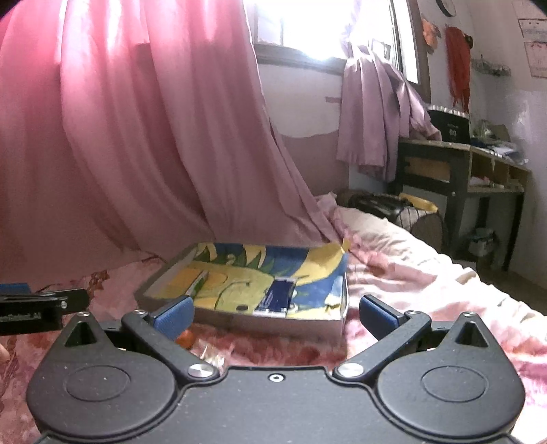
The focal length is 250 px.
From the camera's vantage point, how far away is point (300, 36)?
2.365 feet

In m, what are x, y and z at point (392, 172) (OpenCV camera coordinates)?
(0.449, -0.243, 0.891)

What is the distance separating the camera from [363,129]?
2.583ft

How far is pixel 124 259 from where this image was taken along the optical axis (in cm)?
56.1

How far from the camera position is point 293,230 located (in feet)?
2.248

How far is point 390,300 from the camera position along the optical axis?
0.416m

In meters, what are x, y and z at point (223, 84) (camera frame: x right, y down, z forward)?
(-0.147, -0.423, 0.612)

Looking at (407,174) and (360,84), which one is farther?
(407,174)

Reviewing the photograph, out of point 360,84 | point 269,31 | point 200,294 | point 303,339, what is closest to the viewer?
point 303,339

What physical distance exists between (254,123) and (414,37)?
1.038m

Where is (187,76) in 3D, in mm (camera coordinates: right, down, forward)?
(-222, -403, 526)

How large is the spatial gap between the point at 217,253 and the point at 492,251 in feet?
5.975

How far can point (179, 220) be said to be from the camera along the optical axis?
0.668 metres

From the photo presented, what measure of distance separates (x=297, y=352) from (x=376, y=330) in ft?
0.826

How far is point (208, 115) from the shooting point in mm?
615

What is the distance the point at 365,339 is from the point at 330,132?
0.714 m

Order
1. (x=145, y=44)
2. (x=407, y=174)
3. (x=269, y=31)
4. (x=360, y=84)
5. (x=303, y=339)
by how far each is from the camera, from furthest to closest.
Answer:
(x=407, y=174), (x=360, y=84), (x=269, y=31), (x=145, y=44), (x=303, y=339)

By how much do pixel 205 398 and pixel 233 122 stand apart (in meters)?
0.708

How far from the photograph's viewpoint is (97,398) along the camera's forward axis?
1.48 inches

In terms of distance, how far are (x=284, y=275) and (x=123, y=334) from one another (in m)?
0.449

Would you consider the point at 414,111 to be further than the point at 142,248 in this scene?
Yes

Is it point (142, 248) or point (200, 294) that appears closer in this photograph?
point (200, 294)

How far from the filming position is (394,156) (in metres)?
0.843
